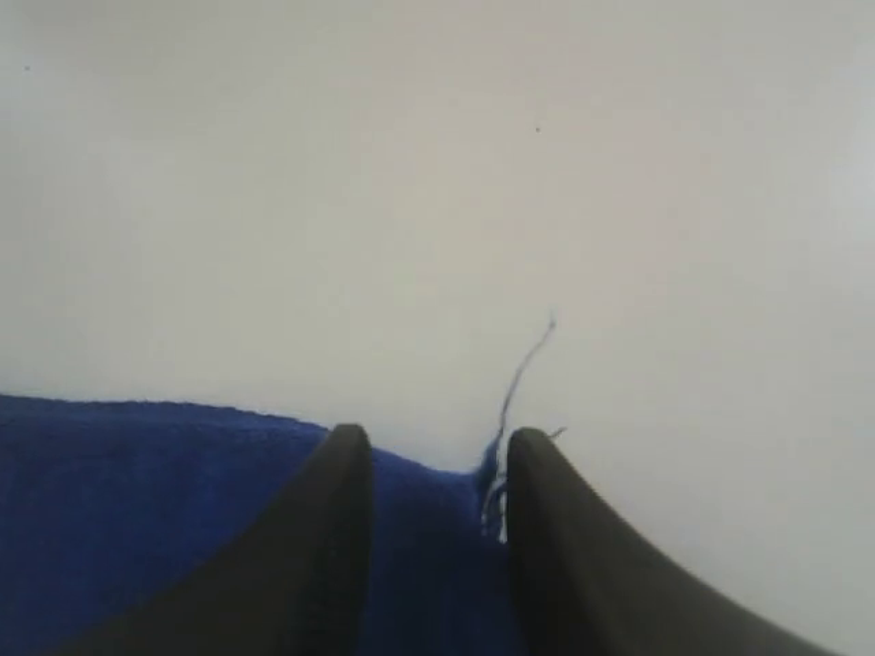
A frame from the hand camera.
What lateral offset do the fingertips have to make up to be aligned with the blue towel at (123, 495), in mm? left 66 millimeters
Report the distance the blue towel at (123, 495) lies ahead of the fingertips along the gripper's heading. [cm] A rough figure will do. 2 centimeters
